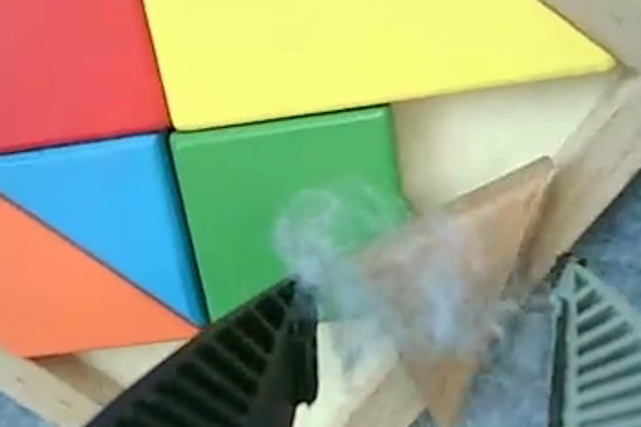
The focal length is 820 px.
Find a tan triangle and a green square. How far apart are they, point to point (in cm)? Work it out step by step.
Tan triangle: at (462, 251), depth ≈ 11.9 cm
Green square: at (270, 189), depth ≈ 12.9 cm
Difference across the image ≈ 3.0 cm
Depth difference = 12.9 - 11.9 = 1.0 cm
Straight-line distance = √(difference across the image² + depth difference²) = √(3.0² + 1.0²) = 3.2 cm
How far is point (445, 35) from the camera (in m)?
0.120
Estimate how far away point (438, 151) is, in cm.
13.2
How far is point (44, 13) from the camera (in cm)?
12.4
